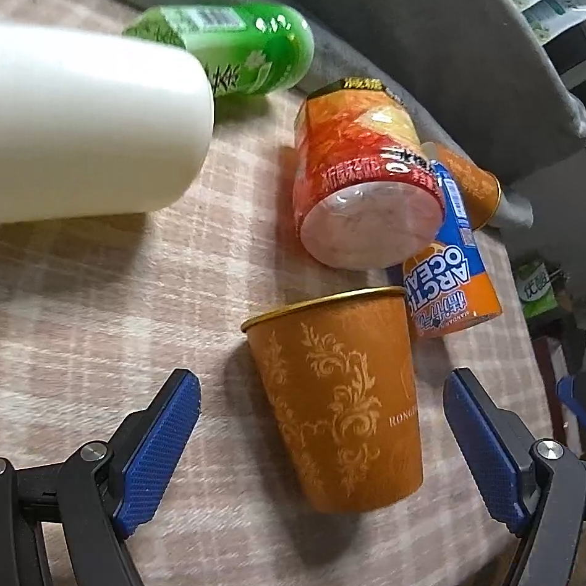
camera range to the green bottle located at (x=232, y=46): 16.9 cm.
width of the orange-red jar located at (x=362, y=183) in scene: 7.5 cm.
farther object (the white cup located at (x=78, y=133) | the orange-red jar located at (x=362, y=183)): The orange-red jar.
